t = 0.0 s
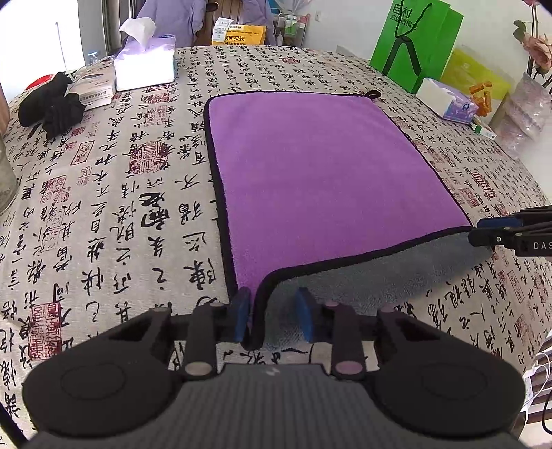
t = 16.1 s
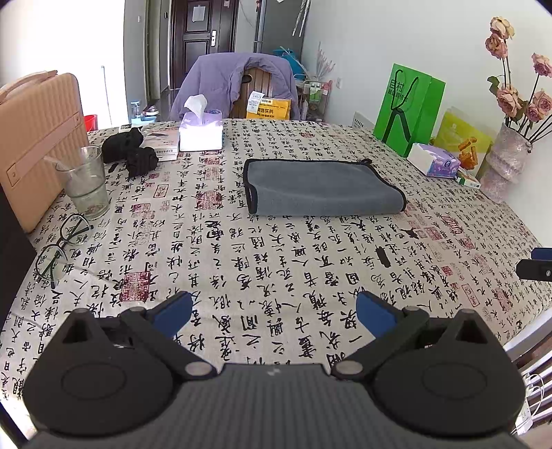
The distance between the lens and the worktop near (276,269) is 0.34m.
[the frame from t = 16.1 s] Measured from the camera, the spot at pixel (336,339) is 0.27m away.
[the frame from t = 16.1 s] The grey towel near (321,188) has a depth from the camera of 0.46m.
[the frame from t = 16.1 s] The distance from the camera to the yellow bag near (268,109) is 0.92m.
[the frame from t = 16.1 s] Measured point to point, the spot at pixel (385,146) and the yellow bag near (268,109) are 0.46m apart.
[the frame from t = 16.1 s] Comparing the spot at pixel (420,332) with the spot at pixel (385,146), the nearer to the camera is the spot at pixel (420,332).
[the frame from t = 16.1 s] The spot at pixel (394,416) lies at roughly 0.04m from the camera.
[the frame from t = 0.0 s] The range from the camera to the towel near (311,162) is 0.26m.
